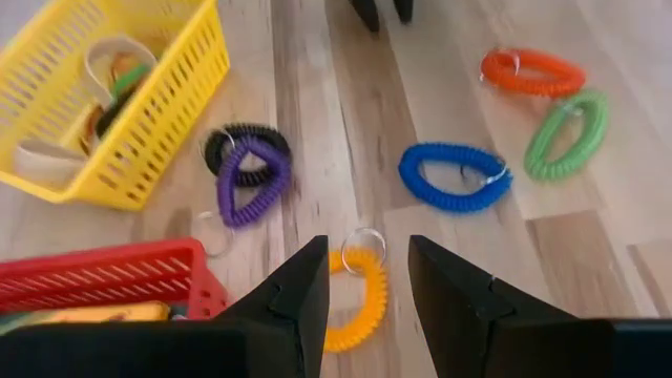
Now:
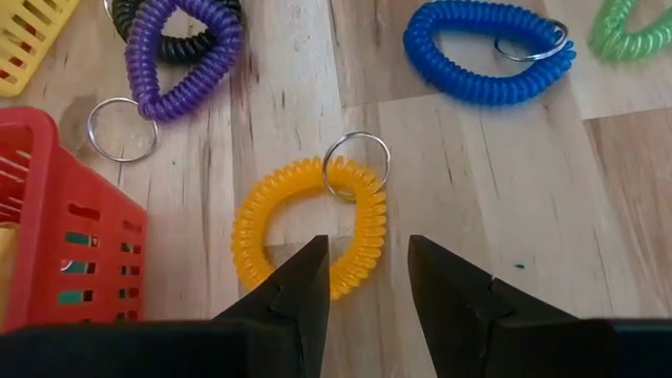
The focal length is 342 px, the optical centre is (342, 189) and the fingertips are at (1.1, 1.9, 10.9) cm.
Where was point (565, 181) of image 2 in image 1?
[513, 264]
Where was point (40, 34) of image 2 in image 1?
[157, 169]
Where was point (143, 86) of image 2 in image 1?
[226, 205]
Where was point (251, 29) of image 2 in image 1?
[295, 161]
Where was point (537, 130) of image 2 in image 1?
[492, 229]
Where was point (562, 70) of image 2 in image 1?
[505, 188]
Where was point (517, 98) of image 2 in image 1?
[476, 207]
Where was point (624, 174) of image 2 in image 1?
[553, 259]
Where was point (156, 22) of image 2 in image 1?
[235, 163]
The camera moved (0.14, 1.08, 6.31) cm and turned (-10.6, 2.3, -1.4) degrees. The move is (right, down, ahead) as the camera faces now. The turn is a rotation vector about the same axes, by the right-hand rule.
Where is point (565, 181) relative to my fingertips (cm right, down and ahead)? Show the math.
Match in image 1: (513, 264)
Lens distortion: small
With the camera's turn undone = (513, 264) rotated by (10.6, -2.3, 1.4) degrees = (491, 203)
Parallax in x = 491 − 565 = -74 px
Pixels from centre = 491 − 342 = 149 px
Depth = (focal length × move right − pixels from centre × move ahead) ÷ parallax = (342 × 0.14 − 149 × 6.31) ÷ (-74) = (47.88 − 940.19) ÷ (-74) = -892.31 ÷ (-74) = 12.1 cm
Right of the camera = (x − centre x) × depth ÷ focal length = (565 − 342) × 12.1 ÷ 342 = 7.9 cm
Down from the camera = (y − centre y) × depth ÷ focal length = (181 − 189) × 12.1 ÷ 342 = -0.3 cm
From the fingertips = (right, down, depth) − fingertips = (7.9, -0.3, 12.1) − (1.1, 1.9, 10.9) = (6.8, -2.2, 1.2) cm
Between the fingers? no
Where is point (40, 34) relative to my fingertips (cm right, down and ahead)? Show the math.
Match in image 1: (157, 169)
Lens distortion: small
With the camera's turn undone = (157, 169) rotated by (10.6, -2.3, 1.4) degrees = (134, 98)
Parallax in x = 134 − 40 = 94 px
Pixels from centre = 134 − 342 = -208 px
Depth = (focal length × move right − pixels from centre × move ahead) ÷ parallax = (342 × 0.14 − (-208) × 6.31) ÷ 94 = (47.88 − (-1312.48)) ÷ 94 = 1360.36 ÷ 94 = 14.5 cm
Right of the camera ≈ -13.0 cm
Down from the camera ≈ -6.7 cm
From the fingertips = (right, down, depth) − fingertips = (-13.0, -6.7, 14.5) − (1.1, 1.9, 10.9) = (-14.1, -8.6, 3.6) cm
Between the fingers? no
